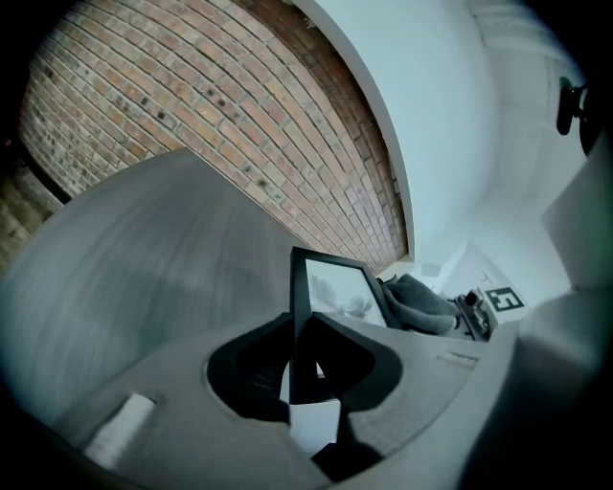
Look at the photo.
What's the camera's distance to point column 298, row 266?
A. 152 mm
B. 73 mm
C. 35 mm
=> A
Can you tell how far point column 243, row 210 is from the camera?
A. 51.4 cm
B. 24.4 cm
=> A
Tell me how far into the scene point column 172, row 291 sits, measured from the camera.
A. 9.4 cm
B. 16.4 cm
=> B
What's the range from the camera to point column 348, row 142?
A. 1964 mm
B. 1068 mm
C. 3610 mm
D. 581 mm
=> D
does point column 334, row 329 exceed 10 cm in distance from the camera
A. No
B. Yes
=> A
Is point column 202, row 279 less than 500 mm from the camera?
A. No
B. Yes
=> B
